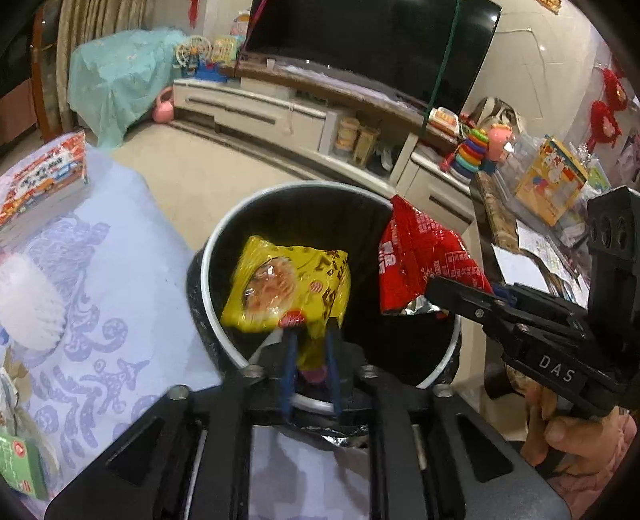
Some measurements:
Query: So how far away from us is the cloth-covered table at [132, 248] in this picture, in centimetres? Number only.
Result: 17.1
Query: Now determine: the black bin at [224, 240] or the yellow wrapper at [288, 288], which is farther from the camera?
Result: black bin
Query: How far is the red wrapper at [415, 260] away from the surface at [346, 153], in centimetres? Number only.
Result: 108.3
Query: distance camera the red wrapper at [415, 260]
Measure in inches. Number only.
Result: 5.7
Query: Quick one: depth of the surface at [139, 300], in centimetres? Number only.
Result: 14.4
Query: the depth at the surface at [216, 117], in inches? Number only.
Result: 47.8
